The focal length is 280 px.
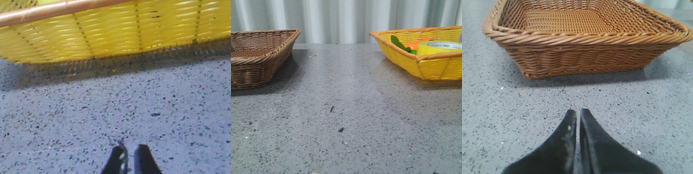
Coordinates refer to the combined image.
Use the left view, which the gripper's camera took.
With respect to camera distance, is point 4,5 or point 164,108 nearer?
point 164,108

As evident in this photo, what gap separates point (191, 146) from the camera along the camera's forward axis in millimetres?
165

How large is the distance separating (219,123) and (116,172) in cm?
10.7

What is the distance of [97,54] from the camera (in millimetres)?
240

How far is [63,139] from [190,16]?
12.5 centimetres

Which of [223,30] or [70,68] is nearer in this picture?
[223,30]

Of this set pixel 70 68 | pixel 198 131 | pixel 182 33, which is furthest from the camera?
pixel 70 68

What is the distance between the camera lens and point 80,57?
0.24 meters

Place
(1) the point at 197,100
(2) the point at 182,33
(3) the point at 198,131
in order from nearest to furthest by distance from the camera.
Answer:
(3) the point at 198,131 < (1) the point at 197,100 < (2) the point at 182,33

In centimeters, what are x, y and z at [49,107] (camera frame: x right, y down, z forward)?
(-5.2, 1.6, 21.9)

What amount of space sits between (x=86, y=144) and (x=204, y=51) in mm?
131

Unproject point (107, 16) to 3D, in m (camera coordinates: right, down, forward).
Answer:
(-0.005, -0.049, 0.196)

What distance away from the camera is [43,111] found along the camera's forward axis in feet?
0.71

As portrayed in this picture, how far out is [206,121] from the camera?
17.8 cm

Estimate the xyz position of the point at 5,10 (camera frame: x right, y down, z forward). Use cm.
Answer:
(-12.1, -8.4, 31.5)

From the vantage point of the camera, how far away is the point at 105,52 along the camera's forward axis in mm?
238

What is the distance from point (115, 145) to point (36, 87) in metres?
0.10

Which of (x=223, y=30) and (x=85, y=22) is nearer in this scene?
(x=85, y=22)

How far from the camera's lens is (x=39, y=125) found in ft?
0.67

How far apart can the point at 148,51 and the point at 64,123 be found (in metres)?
0.10

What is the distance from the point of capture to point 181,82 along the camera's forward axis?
212 mm

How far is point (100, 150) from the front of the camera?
176mm

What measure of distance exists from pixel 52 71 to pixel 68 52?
3.3 centimetres
